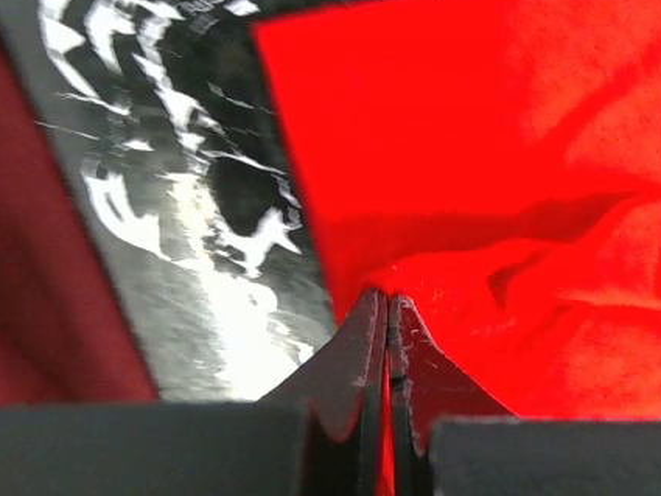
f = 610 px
- closer: the spot at (x=612, y=244) or the spot at (x=210, y=3): the spot at (x=210, y=3)
- lens-to-spot at (x=143, y=207) distance: 176 mm
- the spot at (x=470, y=251) depth estimate: 184 mm
- est. distance the spot at (x=143, y=207) to the spot at (x=604, y=324): 149 mm
- the spot at (x=462, y=184) camera range: 179 mm
- the spot at (x=633, y=352) distance from lens: 199 mm
- est. distance the spot at (x=462, y=184) to the spot at (x=470, y=251): 21 mm
- distance camera to the spot at (x=604, y=324): 195 mm
